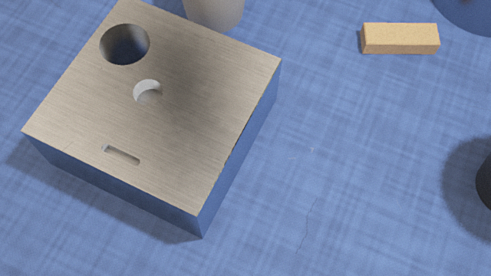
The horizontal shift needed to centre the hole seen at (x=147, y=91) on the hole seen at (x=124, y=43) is 4 centimeters.
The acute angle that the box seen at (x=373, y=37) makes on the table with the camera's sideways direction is 0 degrees.
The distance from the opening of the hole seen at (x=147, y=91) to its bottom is 1 centimeter.
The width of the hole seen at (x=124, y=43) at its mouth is 3 centimeters.
